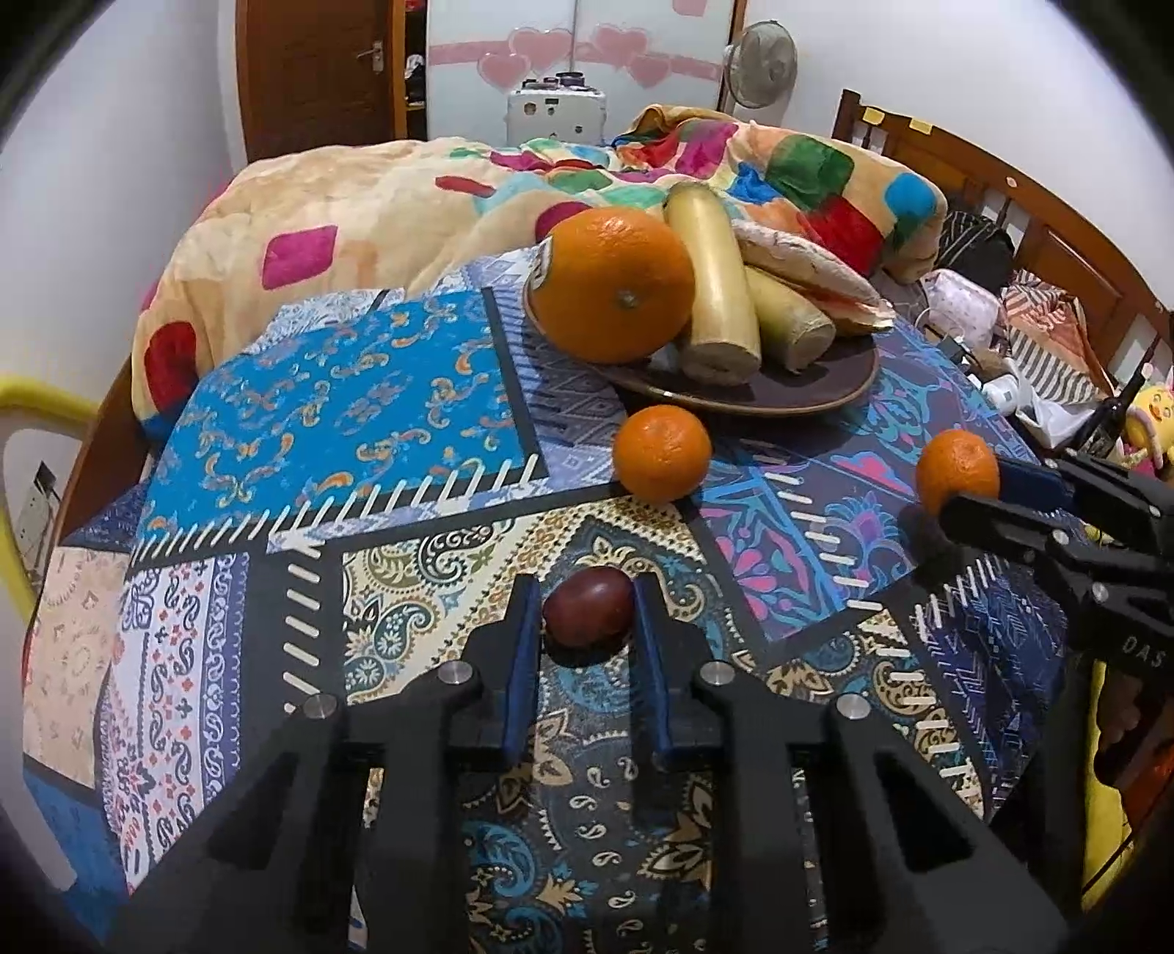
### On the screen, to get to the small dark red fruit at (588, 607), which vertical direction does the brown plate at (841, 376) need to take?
down

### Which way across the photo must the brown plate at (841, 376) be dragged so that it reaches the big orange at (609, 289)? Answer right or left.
left

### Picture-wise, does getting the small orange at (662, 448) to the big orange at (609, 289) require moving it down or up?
up

